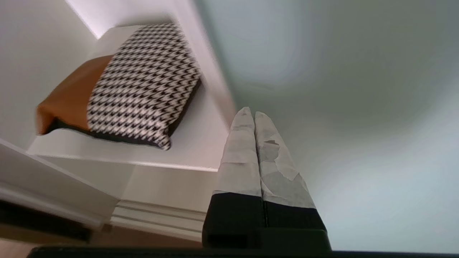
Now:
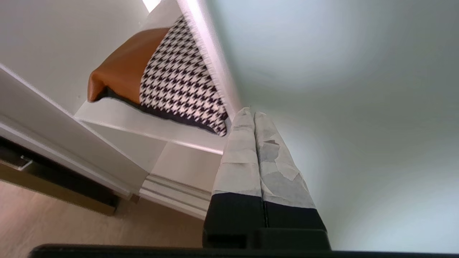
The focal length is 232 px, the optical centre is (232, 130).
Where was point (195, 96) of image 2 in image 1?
[139, 116]
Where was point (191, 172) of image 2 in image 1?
[162, 192]
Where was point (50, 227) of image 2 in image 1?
out of view
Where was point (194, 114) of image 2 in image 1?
[140, 133]
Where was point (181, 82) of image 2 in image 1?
[125, 105]
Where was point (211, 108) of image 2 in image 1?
[155, 125]
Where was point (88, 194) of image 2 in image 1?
[55, 231]
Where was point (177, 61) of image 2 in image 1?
[121, 86]
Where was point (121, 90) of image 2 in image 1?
[70, 119]
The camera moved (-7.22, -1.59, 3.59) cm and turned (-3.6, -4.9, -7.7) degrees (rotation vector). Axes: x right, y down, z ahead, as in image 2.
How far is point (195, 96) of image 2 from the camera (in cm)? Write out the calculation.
Same point in image 1: (139, 116)
Lens distortion: small
Without the rotation = (139, 116) rotated by (3.6, 4.9, 7.7) degrees = (164, 91)
Shift in x = 164 - 195 = -31 px
Pixels from centre = 164 - 232 = -68 px
Depth = (focal length · move right - pixels from centre · move ahead) / shift = (232 · (-7.22) - (-68) · 3.59) / (-31) = (-1675.04 - (-244.12)) / (-31) = -1430.92 / (-31) = 46.2 cm
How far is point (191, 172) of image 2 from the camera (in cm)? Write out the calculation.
Same point in image 1: (162, 192)
Lens distortion: small
Without the rotation = (162, 192) rotated by (3.6, 4.9, 7.7) degrees = (177, 167)
Shift in x = 177 - 191 = -14 px
Pixels from centre = 177 - 232 = -55 px
Depth = (focal length · move right - pixels from centre · move ahead) / shift = (232 · (-7.22) - (-55) · 3.59) / (-14) = (-1675.04 - (-197.45)) / (-14) = -1477.59 / (-14) = 105.5 cm
